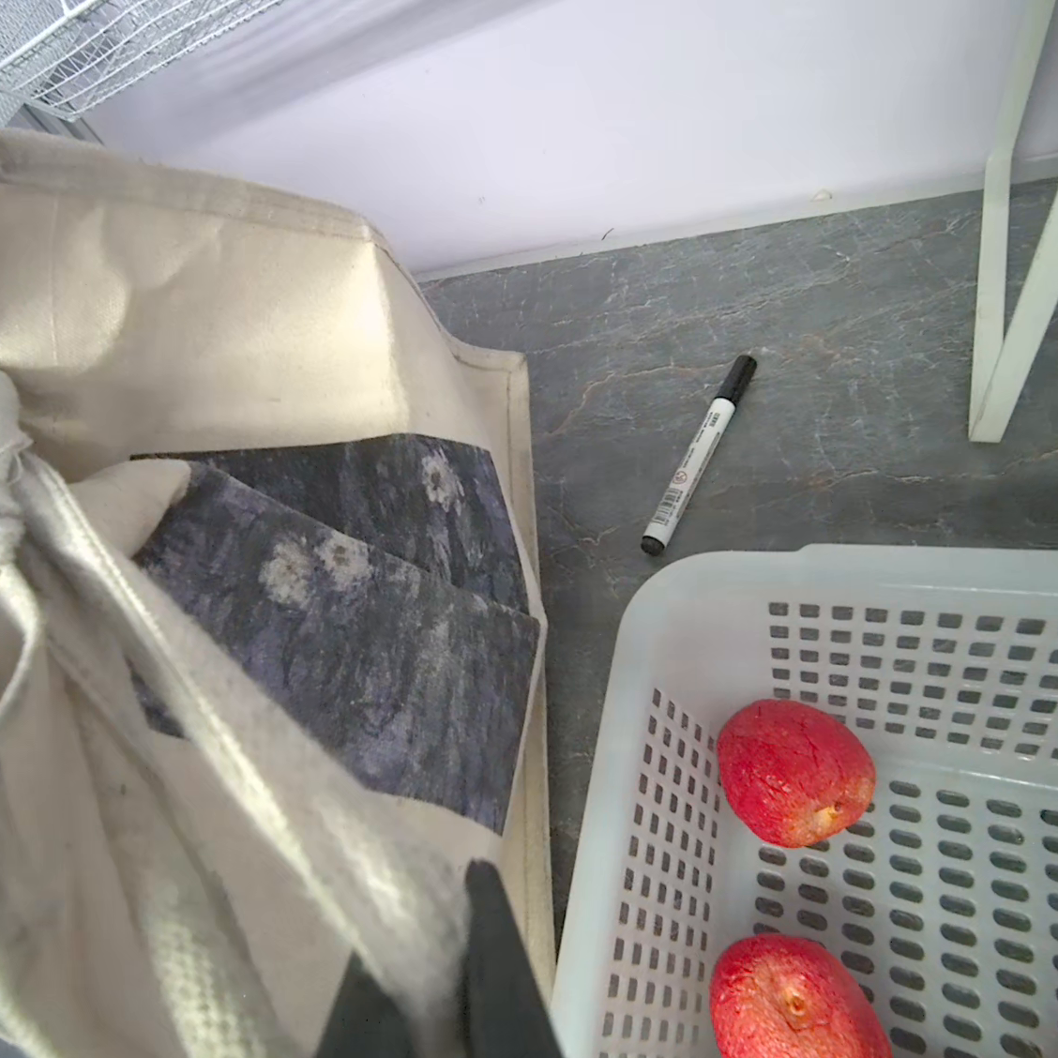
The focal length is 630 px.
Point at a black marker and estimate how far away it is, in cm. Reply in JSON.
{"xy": [728, 396], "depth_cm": 39.1}
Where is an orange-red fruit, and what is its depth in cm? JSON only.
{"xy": [796, 1025], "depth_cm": 21.0}
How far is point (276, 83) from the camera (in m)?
0.543
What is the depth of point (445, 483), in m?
0.292
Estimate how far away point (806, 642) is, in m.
0.250
